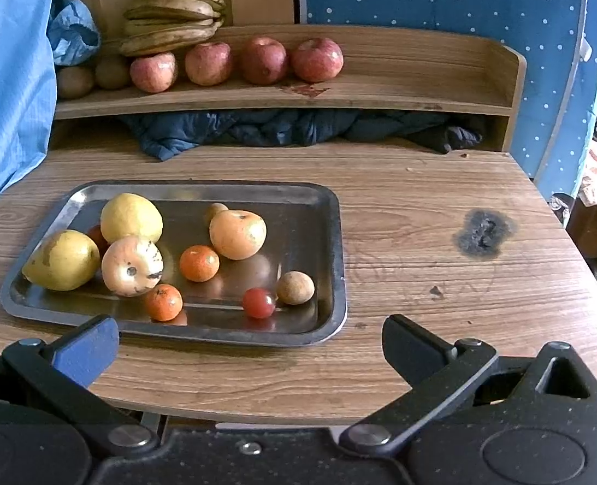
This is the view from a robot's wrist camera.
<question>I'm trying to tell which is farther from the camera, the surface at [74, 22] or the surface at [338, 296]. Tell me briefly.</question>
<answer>Farther: the surface at [74, 22]</answer>
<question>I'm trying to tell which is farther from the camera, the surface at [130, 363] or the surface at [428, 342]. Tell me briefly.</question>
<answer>Farther: the surface at [130, 363]</answer>
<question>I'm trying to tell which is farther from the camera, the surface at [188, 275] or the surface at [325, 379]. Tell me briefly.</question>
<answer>Farther: the surface at [188, 275]</answer>
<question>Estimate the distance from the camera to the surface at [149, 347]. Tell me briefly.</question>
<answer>28.7 cm.</answer>
